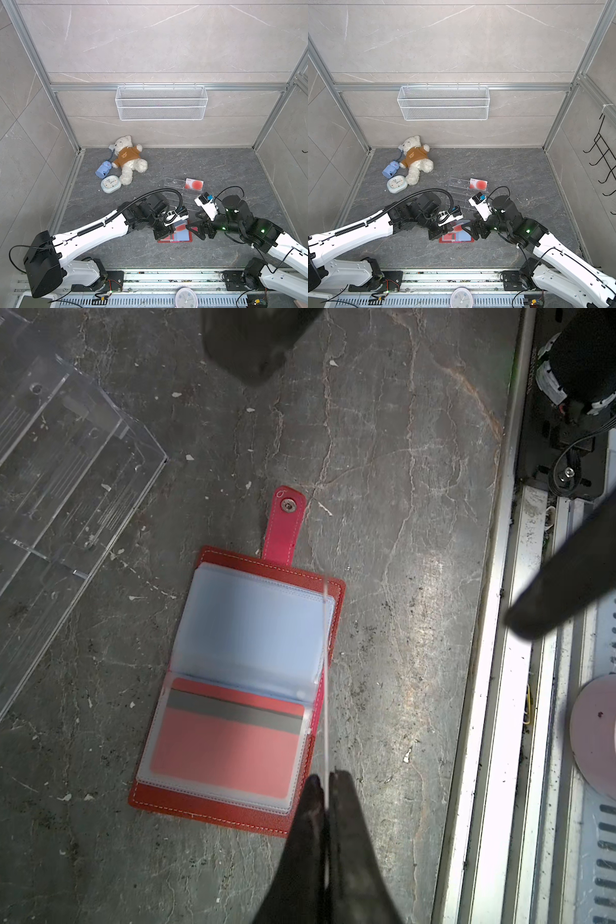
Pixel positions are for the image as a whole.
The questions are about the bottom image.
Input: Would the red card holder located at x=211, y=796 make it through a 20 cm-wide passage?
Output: Yes
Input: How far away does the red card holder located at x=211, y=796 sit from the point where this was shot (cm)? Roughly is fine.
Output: About 21 cm
